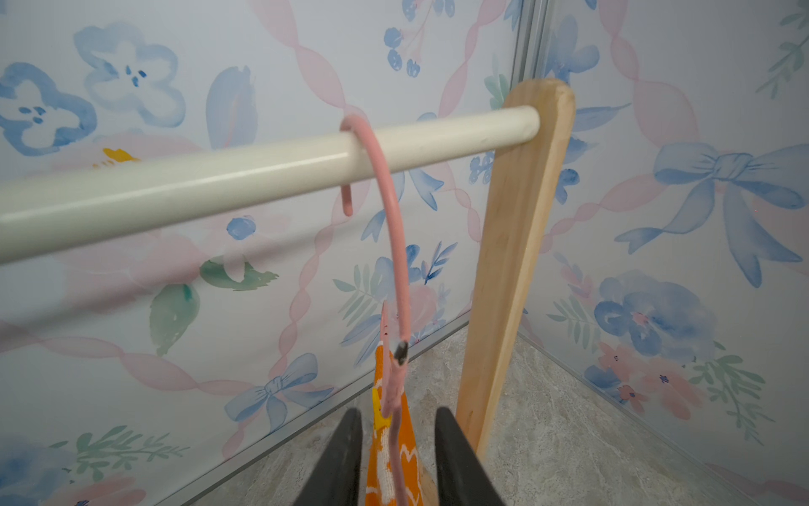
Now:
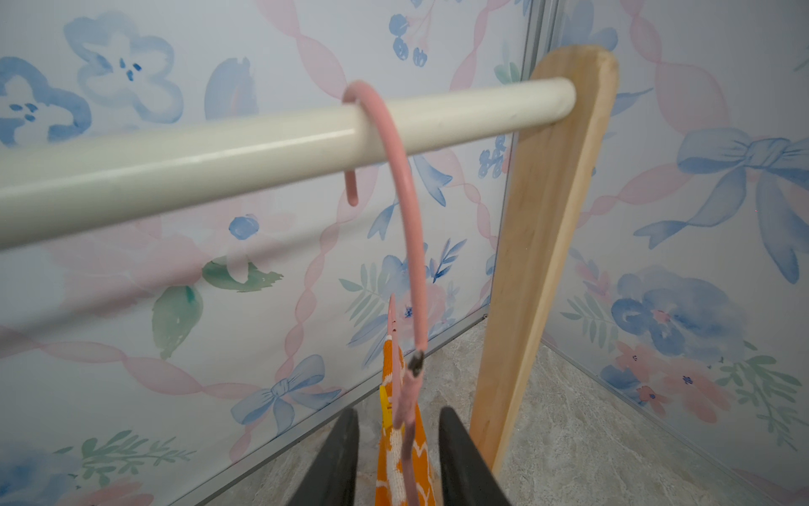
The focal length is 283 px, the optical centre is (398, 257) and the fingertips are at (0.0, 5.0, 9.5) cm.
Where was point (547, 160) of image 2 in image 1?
[518, 174]
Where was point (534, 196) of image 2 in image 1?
[508, 206]
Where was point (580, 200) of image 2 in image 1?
[546, 211]
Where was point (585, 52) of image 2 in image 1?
[546, 85]
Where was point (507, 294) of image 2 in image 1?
[486, 295]
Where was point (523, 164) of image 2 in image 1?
[498, 176]
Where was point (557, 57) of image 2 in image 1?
[525, 88]
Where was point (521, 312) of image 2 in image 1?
[496, 309]
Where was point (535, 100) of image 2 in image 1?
[504, 125]
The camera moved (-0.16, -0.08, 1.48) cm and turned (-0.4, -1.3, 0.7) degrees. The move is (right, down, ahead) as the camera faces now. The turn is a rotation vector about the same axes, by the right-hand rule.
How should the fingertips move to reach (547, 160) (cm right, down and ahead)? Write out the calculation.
Match in image 1: (518, 174)
Lens distortion: small
With the camera's turn undone = (518, 174) rotated by (0.4, 1.3, -0.7) degrees = (525, 169)
Disparity in x = 525 - 547 = -22 px
Pixels from centre = 525 - 398 = 127 px
Depth = (focal length * move right - pixels from centre * move ahead) / disparity = (283 * (-0.16) - 127 * 1.48) / (-22) = (-45.28 - 187.96) / (-22) = -233.24 / (-22) = 10.6 cm
Right of the camera ≈ 5.6 cm
Down from the camera ≈ -3.4 cm
From the fingertips = (right, down, depth) - fingertips = (5.6, -3.4, 10.6) - (0.0, 5.0, 9.5) = (5.6, -8.4, 1.1) cm
Between the fingers? no
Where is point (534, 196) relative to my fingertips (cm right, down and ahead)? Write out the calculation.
Match in image 1: (508, 206)
Lens distortion: small
With the camera's turn undone = (508, 206) rotated by (0.4, 1.3, -0.7) degrees = (515, 202)
Disparity in x = 515 - 534 = -19 px
Pixels from centre = 515 - 398 = 117 px
Depth = (focal length * move right - pixels from centre * move ahead) / disparity = (283 * (-0.16) - 117 * 1.48) / (-19) = (-45.28 - 173.16) / (-19) = -218.44 / (-19) = 11.5 cm
Right of the camera ≈ 5.5 cm
Down from the camera ≈ -2.3 cm
From the fingertips = (right, down, depth) - fingertips = (5.5, -2.3, 11.5) - (0.0, 5.0, 9.5) = (5.5, -7.3, 2.0) cm
Between the fingers? no
